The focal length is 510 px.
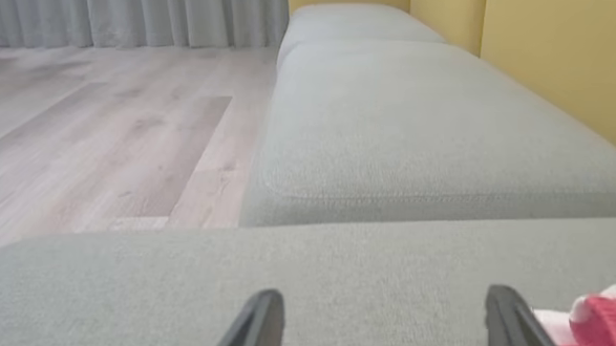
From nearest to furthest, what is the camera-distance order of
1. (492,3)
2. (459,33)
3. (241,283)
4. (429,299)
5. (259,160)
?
1. (429,299)
2. (241,283)
3. (259,160)
4. (492,3)
5. (459,33)

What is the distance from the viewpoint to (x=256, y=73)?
293.9 cm

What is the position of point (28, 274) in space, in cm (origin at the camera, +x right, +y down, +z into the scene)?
(-21.5, 8.0, 41.8)

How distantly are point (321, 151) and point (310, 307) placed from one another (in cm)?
37.9

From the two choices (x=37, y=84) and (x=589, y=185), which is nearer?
(x=589, y=185)

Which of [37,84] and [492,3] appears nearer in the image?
[492,3]

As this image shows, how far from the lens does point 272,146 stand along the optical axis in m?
0.775

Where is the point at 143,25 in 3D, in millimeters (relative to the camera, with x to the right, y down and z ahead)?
(-1081, -965, 3793)

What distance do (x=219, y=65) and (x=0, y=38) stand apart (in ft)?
5.514

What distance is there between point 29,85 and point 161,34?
4.044 ft

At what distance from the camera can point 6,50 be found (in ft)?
12.093

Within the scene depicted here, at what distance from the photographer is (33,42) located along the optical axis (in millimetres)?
3823

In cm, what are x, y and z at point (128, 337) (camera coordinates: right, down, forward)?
(-11.1, 10.2, 32.2)

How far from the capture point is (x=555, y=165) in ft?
2.120

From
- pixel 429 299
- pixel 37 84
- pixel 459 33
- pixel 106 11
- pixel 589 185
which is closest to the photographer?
pixel 429 299

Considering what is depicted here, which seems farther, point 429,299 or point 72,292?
point 72,292

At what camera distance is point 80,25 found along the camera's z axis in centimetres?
378.9

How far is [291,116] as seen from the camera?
0.866 m

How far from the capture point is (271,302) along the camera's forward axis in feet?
0.324

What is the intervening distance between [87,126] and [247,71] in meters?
1.088

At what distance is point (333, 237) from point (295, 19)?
6.569 ft

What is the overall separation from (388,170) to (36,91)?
2.408 metres

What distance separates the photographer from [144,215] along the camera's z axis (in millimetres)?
1352
